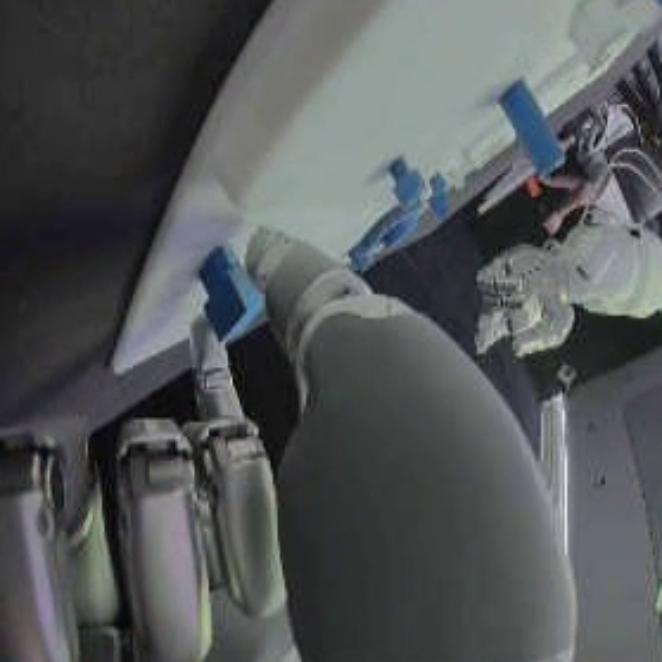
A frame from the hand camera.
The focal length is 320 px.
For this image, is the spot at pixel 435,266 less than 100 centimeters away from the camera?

no

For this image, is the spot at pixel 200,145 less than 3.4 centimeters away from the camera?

no

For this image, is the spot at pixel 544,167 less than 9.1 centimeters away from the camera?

no

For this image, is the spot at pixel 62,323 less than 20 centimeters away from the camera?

yes

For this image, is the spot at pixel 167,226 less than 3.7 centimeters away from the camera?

no

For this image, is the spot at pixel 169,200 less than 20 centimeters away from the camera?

yes

